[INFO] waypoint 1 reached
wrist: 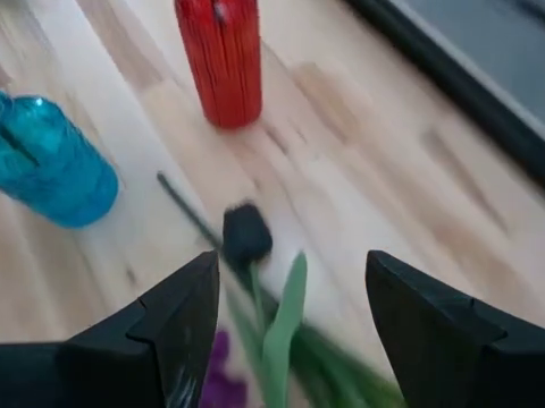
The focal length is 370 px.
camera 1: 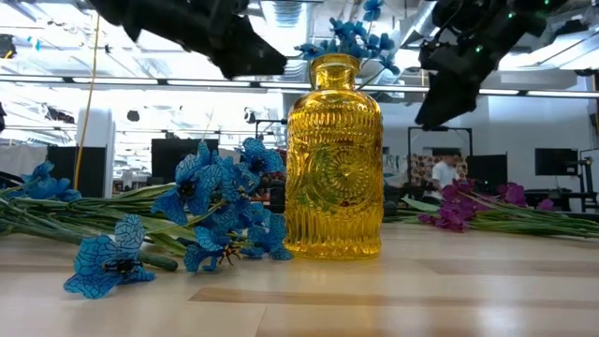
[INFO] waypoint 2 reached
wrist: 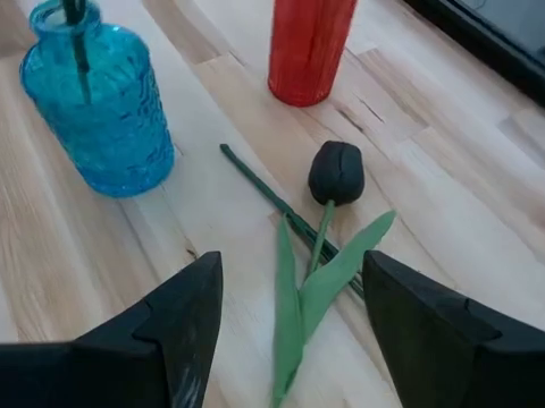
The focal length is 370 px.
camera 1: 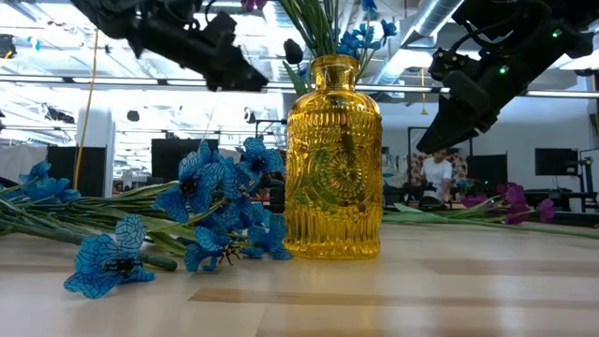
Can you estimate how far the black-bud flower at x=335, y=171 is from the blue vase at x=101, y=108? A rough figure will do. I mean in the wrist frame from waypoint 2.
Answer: The blue vase at x=101, y=108 and the black-bud flower at x=335, y=171 are 0.13m apart.
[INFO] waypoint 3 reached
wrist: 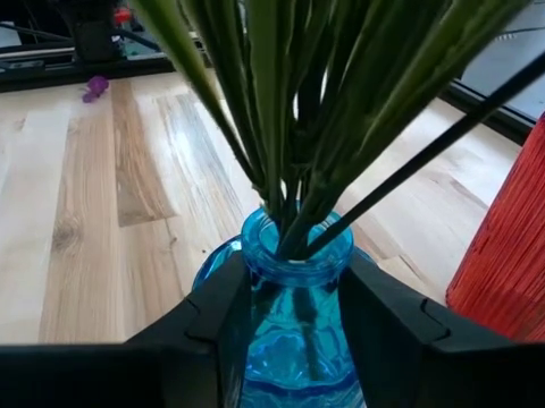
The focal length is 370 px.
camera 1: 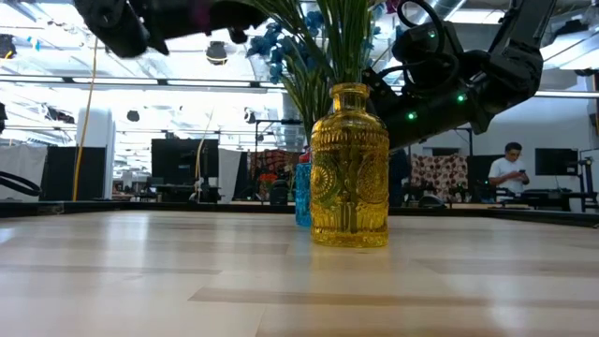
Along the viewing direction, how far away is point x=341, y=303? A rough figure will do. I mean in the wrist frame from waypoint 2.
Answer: From the lens, point x=341, y=303 is about 0.21m away.
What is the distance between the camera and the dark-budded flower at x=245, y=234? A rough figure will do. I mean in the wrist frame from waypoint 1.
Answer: The camera sees the dark-budded flower at x=245, y=234 at a depth of 0.25m.
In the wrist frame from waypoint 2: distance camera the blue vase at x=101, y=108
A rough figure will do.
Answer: The range from the camera to the blue vase at x=101, y=108 is 0.17m.
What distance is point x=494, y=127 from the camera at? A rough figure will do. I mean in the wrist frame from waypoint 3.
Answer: The depth of point x=494, y=127 is 0.37m.
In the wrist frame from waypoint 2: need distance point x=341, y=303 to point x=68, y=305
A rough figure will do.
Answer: A string stretched from point x=341, y=303 to point x=68, y=305 would measure 0.16m.
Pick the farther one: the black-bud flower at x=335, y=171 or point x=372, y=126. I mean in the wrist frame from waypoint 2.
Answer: Of the black-bud flower at x=335, y=171 and point x=372, y=126, the camera is farther from point x=372, y=126.
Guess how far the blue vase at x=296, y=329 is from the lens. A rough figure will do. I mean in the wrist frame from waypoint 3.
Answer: The distance from the camera to the blue vase at x=296, y=329 is 0.10m.
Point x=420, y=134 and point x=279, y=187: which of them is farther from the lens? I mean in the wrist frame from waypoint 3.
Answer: Measured from the camera, the farther of point x=420, y=134 and point x=279, y=187 is point x=420, y=134.
